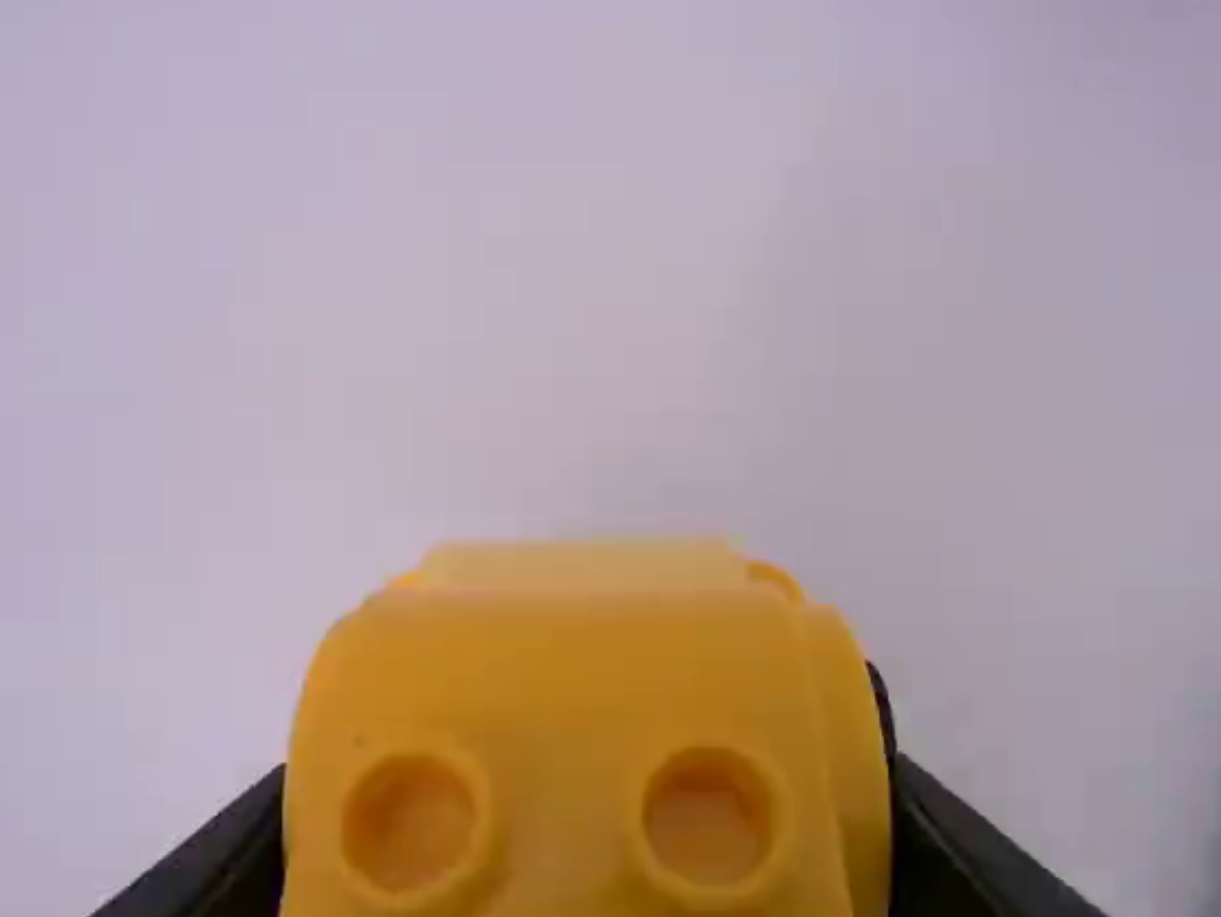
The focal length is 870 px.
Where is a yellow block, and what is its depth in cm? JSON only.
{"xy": [585, 777], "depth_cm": 6.6}
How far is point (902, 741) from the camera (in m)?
0.21
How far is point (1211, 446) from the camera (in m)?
0.23
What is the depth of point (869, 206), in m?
0.24
